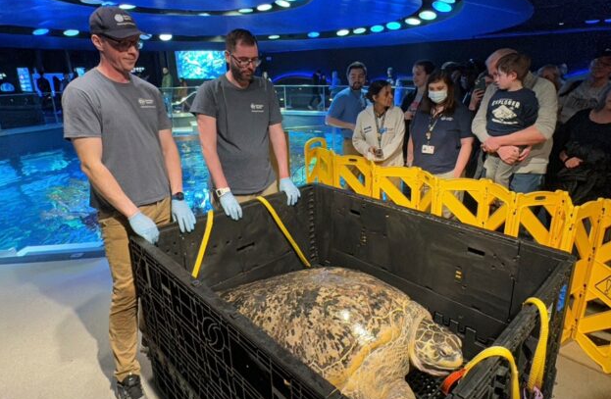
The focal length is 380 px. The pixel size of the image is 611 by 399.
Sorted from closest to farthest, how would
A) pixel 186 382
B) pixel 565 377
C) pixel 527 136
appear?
1. pixel 186 382
2. pixel 565 377
3. pixel 527 136

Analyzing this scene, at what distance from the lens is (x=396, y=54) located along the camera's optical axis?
16.2 m

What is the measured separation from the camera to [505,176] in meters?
2.90

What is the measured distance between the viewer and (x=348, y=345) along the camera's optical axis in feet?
4.82

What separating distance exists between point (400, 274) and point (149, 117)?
60.9 inches

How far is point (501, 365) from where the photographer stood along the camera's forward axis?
0.97m

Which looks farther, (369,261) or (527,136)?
(527,136)

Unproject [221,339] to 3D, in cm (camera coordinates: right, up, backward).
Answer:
(-26, -44, -122)

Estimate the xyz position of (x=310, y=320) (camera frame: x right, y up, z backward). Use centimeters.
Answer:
(2, -49, -156)

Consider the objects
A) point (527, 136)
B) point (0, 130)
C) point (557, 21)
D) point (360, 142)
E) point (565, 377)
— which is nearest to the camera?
point (565, 377)

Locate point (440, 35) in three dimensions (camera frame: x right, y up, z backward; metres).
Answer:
(4.81, 5.81, -12.87)

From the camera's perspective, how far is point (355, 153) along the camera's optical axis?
14.3 ft

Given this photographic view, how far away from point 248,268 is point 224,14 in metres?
11.3

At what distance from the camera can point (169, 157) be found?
83.6 inches

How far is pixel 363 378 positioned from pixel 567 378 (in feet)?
4.66

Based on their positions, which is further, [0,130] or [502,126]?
[0,130]

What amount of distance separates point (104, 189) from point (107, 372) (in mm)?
1204

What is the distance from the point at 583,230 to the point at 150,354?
2431mm

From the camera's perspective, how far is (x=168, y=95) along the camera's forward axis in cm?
1014

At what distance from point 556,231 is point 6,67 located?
72.4ft

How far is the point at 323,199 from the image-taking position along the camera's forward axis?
7.63ft

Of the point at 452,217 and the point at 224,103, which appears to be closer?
the point at 224,103

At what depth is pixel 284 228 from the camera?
2.17 metres
